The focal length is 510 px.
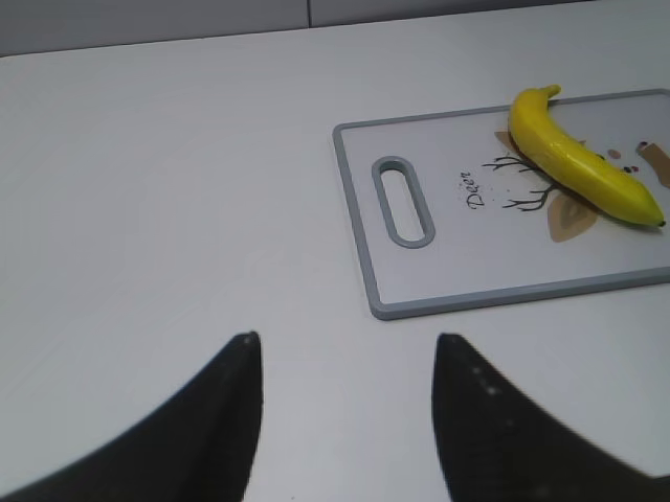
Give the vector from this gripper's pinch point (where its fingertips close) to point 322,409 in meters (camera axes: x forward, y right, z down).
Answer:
(0.223, -0.012, 0.084)

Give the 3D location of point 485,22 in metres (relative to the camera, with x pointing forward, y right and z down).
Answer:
(0.655, 0.186, -0.269)

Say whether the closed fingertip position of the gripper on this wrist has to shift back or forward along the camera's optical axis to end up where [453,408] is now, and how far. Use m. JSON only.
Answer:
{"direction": "back", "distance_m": 0.019}

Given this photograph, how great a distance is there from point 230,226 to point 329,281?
0.343 feet

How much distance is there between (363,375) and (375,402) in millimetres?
20

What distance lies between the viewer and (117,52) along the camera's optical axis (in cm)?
62.9

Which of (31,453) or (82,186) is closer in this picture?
(31,453)

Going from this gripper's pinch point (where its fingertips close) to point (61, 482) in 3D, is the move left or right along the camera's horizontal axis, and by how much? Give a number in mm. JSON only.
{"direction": "left", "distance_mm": 36}

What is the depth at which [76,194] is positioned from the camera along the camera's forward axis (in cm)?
47.5

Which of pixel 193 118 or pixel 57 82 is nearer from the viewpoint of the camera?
pixel 193 118

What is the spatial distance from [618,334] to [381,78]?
1.175ft

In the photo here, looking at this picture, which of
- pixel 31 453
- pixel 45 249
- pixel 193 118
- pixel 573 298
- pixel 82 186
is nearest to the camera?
pixel 31 453

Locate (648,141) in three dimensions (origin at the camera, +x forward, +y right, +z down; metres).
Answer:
(0.496, 0.297, -0.089)

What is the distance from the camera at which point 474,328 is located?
379 mm

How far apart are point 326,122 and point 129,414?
0.329m

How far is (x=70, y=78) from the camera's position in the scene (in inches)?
23.40

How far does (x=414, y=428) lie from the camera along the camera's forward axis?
13.14 inches

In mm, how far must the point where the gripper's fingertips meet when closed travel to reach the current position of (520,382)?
272

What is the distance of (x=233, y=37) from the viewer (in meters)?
0.647

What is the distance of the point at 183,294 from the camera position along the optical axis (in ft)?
1.323

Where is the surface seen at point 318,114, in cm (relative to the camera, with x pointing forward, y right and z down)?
(54.4, -2.0, -12.7)

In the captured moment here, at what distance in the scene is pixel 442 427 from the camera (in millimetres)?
111

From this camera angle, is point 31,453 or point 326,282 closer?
point 31,453

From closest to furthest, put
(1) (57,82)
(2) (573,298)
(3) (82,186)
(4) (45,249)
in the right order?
(2) (573,298) < (4) (45,249) < (3) (82,186) < (1) (57,82)

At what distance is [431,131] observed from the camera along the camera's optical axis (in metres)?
0.513

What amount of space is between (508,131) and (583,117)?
8.1 cm

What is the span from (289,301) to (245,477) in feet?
0.953
